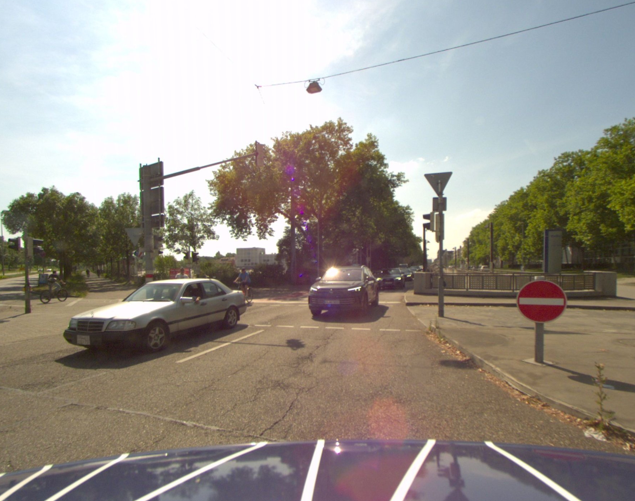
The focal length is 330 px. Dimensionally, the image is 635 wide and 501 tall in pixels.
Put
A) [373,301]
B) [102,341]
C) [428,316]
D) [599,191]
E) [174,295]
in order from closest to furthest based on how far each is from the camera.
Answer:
[102,341]
[174,295]
[428,316]
[373,301]
[599,191]

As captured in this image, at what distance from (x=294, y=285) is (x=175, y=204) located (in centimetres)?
1216

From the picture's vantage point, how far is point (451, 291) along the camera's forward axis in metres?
14.7

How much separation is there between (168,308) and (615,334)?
395 inches

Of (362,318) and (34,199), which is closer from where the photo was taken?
(362,318)

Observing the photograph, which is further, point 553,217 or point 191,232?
point 553,217

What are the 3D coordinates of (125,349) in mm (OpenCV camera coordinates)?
(-3420, 1774, 5709)

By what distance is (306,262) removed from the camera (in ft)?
111

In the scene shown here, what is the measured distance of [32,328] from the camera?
10.4 meters

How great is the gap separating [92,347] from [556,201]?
55170 millimetres

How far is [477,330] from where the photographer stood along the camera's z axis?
8.16m

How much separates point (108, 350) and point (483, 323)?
894 centimetres

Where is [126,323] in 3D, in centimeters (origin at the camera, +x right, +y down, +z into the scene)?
(-355, 137, 601)

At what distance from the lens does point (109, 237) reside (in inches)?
1255

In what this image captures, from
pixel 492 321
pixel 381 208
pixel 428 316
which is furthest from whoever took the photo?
pixel 381 208

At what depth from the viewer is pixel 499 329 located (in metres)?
8.12

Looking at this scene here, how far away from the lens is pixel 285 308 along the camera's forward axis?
1423cm

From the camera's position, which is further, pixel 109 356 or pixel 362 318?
pixel 362 318

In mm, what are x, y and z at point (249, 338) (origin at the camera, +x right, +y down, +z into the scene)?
(-1717, 2240, 8080)

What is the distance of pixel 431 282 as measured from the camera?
620 inches

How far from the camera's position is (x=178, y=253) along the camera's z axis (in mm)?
26661

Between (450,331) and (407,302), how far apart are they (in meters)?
6.04

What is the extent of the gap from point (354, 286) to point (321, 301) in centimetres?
125
